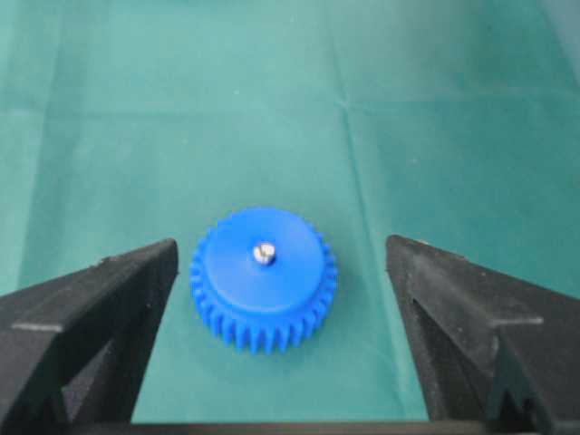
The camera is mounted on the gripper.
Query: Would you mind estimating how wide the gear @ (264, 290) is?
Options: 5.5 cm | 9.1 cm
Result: 9.1 cm
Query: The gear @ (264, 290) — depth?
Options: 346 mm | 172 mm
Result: 346 mm
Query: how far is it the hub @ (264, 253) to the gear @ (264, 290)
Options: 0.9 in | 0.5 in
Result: 0.9 in
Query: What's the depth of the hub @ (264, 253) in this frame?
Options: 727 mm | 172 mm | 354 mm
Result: 354 mm
